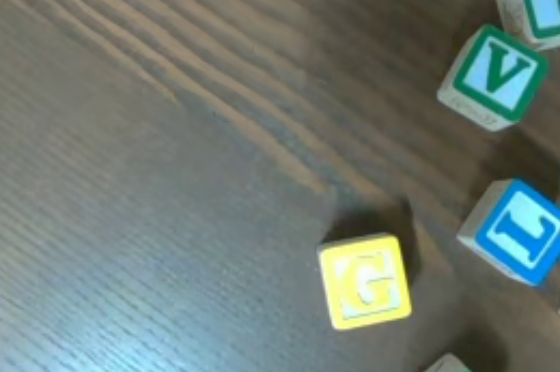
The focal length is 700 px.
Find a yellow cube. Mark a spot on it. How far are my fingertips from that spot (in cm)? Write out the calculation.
Where the fingertips would meet: pixel (313, 345), depth ~ 9.5 cm
Yellow cube: pixel (360, 261), depth ~ 26.3 cm
Forward = object depth - fingertip depth = 26.3 - 9.5 = 16.8 cm
Right of the fingertips ~ 1.6 cm
Down from the fingertips ~ 2.8 cm
Distance = sqrt(forward**2 + right**2 + down**2) = sqrt(16.8**2 + 1.6**2 + 2.8**2) = 17.1 cm
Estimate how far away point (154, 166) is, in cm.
29.5
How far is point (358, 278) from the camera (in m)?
0.26
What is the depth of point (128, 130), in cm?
29.7
